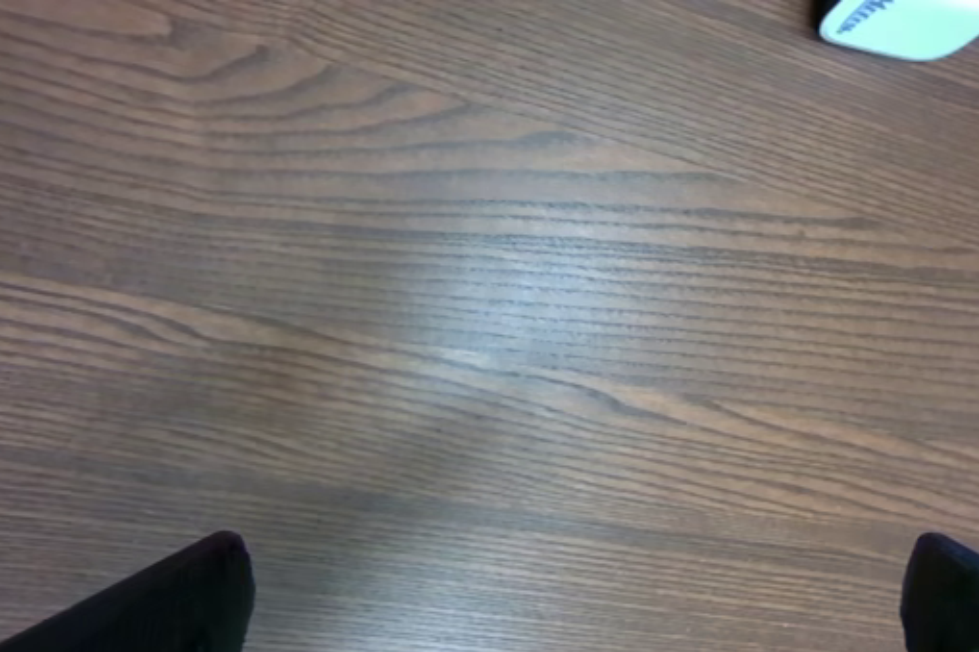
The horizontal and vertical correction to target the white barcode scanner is 18.4 cm to the right and 7.9 cm up.
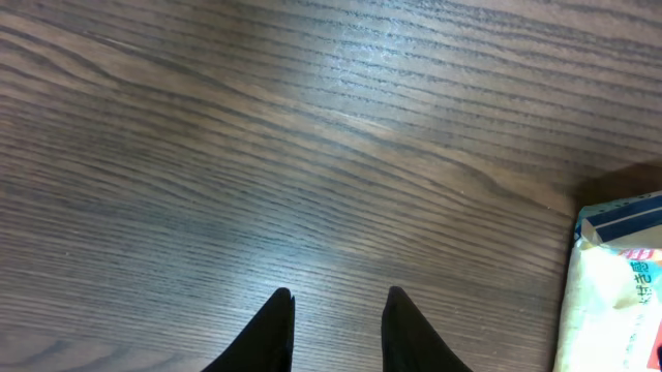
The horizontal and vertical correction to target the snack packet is 17.8 cm to the right and 10.4 cm down.
